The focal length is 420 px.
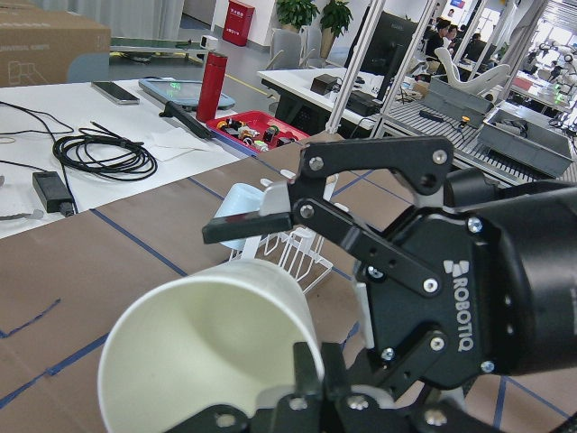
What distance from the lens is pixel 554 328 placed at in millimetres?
149

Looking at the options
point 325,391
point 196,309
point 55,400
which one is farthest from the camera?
point 55,400

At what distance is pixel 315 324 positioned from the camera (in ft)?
2.161

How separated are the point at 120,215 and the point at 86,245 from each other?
0.335 feet

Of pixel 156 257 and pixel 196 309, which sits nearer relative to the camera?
pixel 196 309

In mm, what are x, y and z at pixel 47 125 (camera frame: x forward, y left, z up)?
(1061, 619, 235)

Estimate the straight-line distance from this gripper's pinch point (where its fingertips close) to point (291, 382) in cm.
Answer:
4.1

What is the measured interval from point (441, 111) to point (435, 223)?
93.26 inches

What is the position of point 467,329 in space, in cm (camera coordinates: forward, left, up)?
(17.6, -7.4, -4.7)

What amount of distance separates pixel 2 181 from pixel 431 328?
2.942ft

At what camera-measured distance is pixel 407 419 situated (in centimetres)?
11.4

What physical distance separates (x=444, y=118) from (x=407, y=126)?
18.76 inches

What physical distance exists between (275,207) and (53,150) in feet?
3.146

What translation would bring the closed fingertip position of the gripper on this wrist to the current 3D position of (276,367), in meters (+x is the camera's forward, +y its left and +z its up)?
(0.041, 0.019, -0.014)

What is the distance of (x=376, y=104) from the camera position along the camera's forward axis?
2107 mm

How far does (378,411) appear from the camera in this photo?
110mm

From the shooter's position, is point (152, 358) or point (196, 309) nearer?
point (152, 358)

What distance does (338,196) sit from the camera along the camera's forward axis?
107.2 cm

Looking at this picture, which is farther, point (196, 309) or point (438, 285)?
point (196, 309)

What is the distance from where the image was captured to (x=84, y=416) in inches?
17.18

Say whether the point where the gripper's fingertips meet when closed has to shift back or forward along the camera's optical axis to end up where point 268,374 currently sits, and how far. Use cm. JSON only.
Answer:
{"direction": "forward", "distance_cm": 4.1}

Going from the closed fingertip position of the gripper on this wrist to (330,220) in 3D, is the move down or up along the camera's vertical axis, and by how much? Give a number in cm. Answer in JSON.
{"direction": "up", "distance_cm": 5.7}

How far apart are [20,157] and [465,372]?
1.010m

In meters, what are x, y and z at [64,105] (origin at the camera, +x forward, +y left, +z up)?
(1.182, 0.641, 0.318)

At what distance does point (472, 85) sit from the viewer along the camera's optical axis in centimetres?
230.7

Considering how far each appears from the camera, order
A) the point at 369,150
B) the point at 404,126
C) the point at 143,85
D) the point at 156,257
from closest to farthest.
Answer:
the point at 369,150
the point at 156,257
the point at 143,85
the point at 404,126

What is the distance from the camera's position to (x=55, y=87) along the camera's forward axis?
4.151 ft
